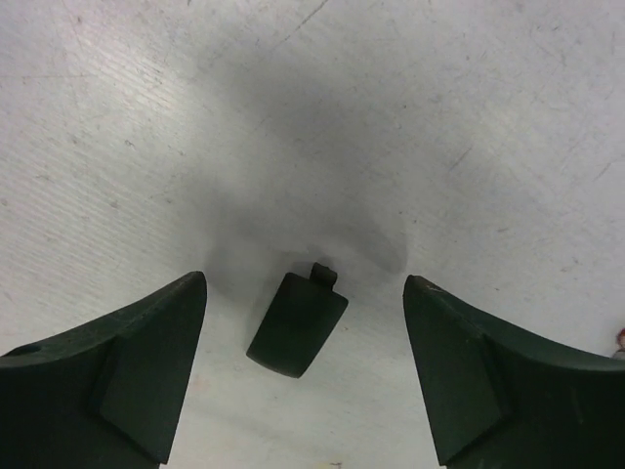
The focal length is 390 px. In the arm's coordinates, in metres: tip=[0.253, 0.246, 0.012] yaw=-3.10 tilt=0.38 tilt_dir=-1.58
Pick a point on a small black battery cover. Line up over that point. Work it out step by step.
Small black battery cover: pixel (296, 324)
Spot straight below the gripper: (302, 281)
Error right in the image ≈ -0.003 m
Error up in the image ≈ -0.019 m
Image right, in the arm's axes = (cos(yaw), sin(yaw)) = (cos(-3.10), sin(-3.10)) = (-0.999, -0.042)
Image up, in the arm's axes = (-sin(yaw), cos(yaw)) = (0.042, -0.999)
Move = error right · image right + error up · image up = -0.003 · (-0.999, -0.042) + (-0.019) · (0.042, -0.999) = (0.002, 0.019) m
Goal = tip + move = (0.253, 0.246) + (0.002, 0.019) = (0.255, 0.265) m
Length of the move = √(0.002² + 0.019²) = 0.019 m
Lined up before moving (within 0.02 m)? 0.019 < 0.02, so yes
